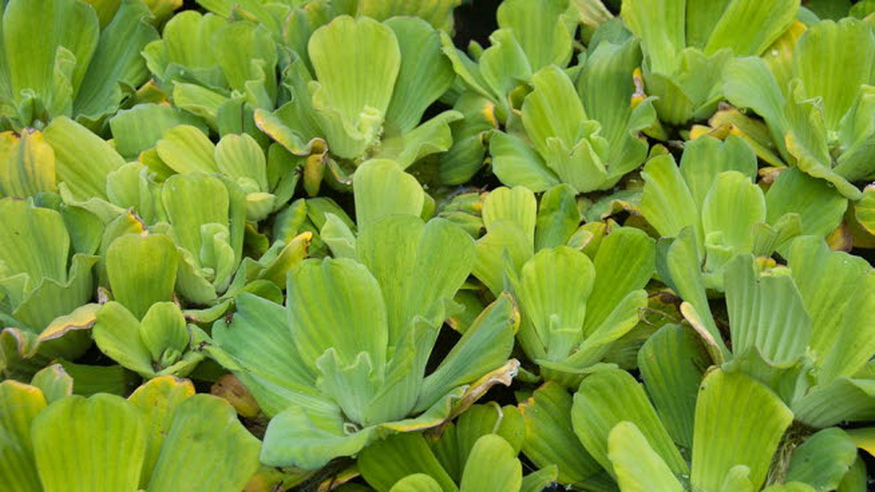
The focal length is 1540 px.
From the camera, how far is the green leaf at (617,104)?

Close to 90.6 cm.

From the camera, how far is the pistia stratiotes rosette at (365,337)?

Close to 77.1 cm.

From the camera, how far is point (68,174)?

Close to 86.0 cm.

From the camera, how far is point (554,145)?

Close to 86.4 cm.

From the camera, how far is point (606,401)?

Close to 75.1 cm.

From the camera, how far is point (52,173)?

Close to 84.8 cm.

